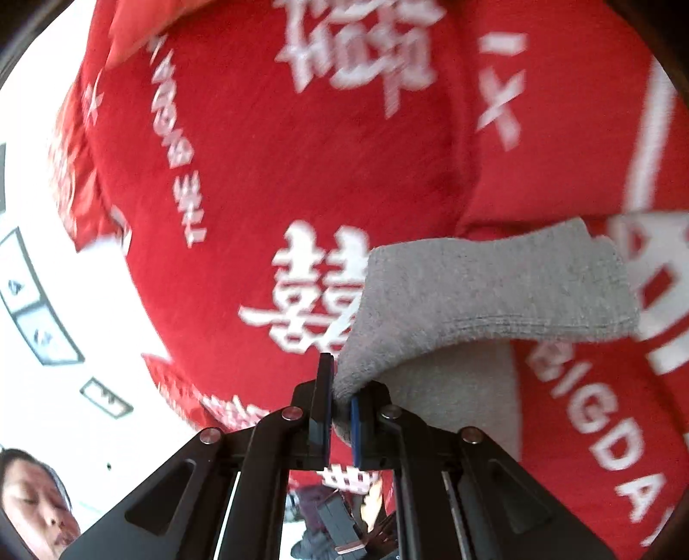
The camera's distance to the spot at (388, 117) comes out to 8.6 inches.
The camera's distance to the spot at (378, 518) is greater than its distance to the spot at (202, 447) by 28.5 inches.
Measured from the camera, the spot at (240, 456) is 2.6 inches away.
From the look of it, the spot at (440, 209) is 10.7 inches from the camera.
The segment joining the spot at (240, 456) and the spot at (143, 186) has a length of 16.6 inches.
From the camera's viewpoint, the farther of the spot at (307, 174) and the spot at (143, 186) is the spot at (143, 186).
The spot at (388, 117) lies at a distance from the spot at (307, 174) of about 4.2 inches.
